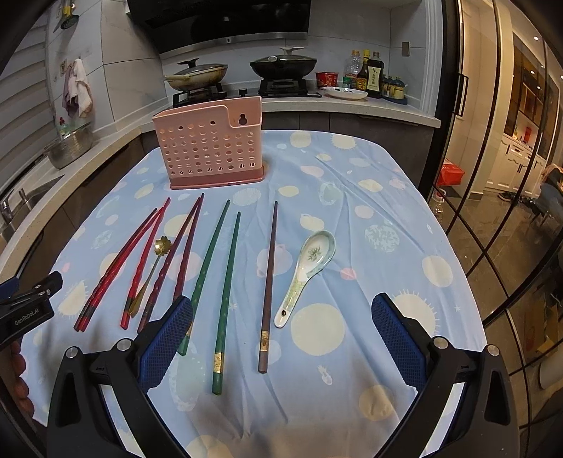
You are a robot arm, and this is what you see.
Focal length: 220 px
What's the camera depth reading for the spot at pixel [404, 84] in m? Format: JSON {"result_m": 0.884}
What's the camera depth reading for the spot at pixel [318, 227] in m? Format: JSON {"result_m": 0.295}
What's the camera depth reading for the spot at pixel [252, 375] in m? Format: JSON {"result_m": 0.159}
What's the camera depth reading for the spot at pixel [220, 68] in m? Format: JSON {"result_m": 0.831}
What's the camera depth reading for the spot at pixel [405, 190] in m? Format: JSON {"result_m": 0.372}
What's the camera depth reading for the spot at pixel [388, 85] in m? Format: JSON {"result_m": 0.891}
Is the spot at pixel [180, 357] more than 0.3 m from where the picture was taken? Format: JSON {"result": false}
